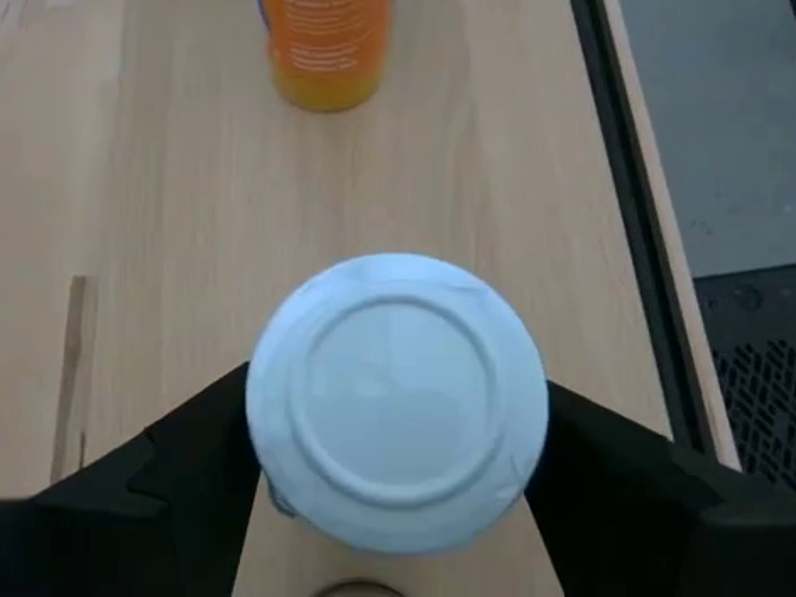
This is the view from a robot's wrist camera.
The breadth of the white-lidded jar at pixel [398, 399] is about 4.5cm.
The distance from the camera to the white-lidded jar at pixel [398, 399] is 8.0cm.
